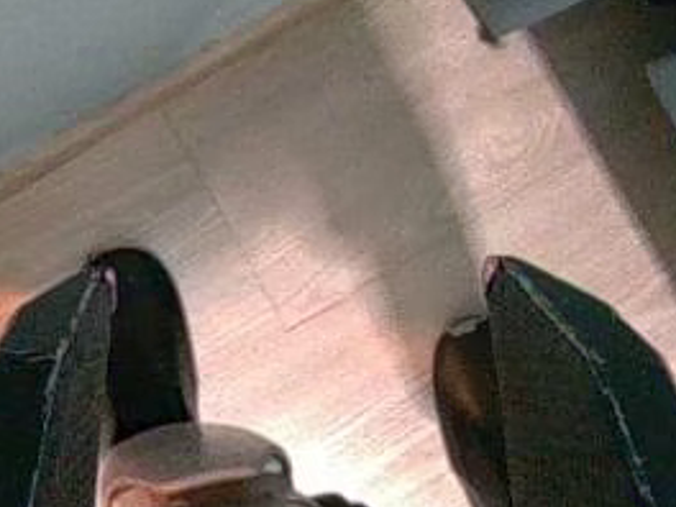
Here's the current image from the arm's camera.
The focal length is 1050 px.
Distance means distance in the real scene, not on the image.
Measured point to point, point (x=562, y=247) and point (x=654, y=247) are 6.2 cm apart.
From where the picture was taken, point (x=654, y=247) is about 71.8 cm away.
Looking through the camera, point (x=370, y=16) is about 67.3 cm away.
